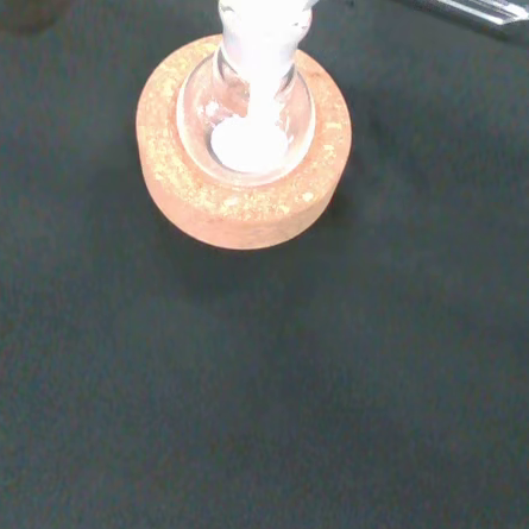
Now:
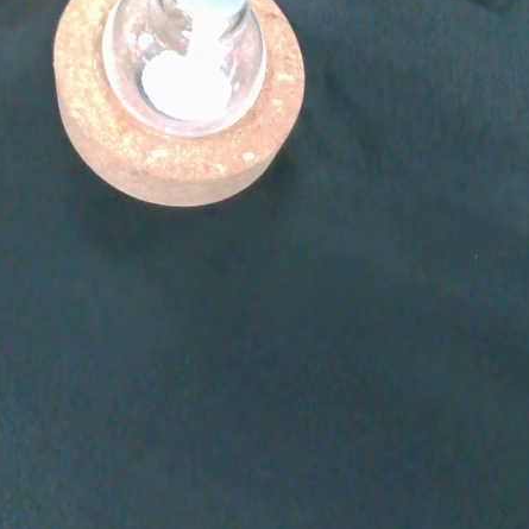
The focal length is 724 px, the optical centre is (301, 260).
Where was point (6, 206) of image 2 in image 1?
[105, 263]
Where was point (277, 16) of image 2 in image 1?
[321, 74]
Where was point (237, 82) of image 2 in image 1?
[291, 135]
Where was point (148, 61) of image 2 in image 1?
[215, 126]
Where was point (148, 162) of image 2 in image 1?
[221, 210]
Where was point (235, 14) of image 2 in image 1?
[285, 75]
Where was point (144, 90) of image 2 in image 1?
[213, 151]
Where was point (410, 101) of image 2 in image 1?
[451, 135]
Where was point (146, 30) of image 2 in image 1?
[212, 99]
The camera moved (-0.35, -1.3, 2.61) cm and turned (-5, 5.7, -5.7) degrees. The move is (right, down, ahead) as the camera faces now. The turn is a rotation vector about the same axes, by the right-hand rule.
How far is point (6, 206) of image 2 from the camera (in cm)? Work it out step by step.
Match in image 1: (105, 263)
Lens distortion: small
Corrected for the turn = (105, 263) rotated by (5, -5.7, 5.7) degrees = (28, 175)
Parallax in y = 175 − 206 = -31 px
Pixels from centre = 175 − 260 = -85 px
Depth = (focal length × move down − pixels from centre × move ahead) / parallax = (724 × (-1.3) − (-85) × 2.61) / (-31) = (-941.2 − (-221.85)) / (-31) = -719.35 / (-31) = 23.2 cm
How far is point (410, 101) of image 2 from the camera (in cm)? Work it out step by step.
Match in image 1: (451, 135)
Lens distortion: small
Corrected for the turn = (451, 135) rotated by (5, -5.7, 5.7) degrees = (394, 84)
Parallax in y = 84 − 101 = -17 px
Pixels from centre = 84 − 260 = -176 px
Depth = (focal length × move down − pixels from centre × move ahead) / parallax = (724 × (-1.3) − (-176) × 2.61) / (-17) = (-941.2 − (-459.36)) / (-17) = -481.84 / (-17) = 28.3 cm
